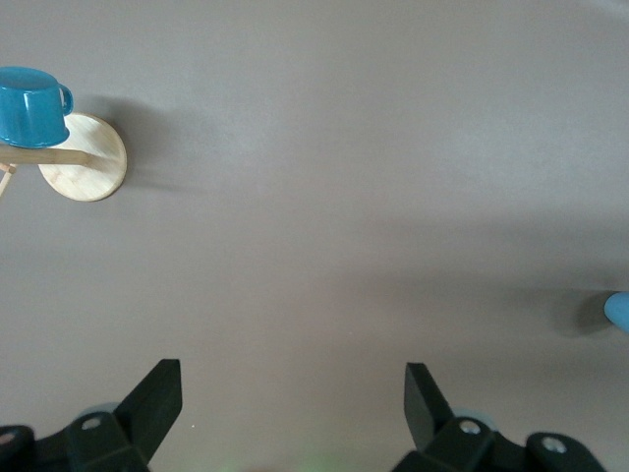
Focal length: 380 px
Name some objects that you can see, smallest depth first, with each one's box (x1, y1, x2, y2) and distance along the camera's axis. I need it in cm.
- blue mug: [0, 67, 73, 148], 41.8 cm
- wooden mug holder: [0, 113, 127, 202], 56.3 cm

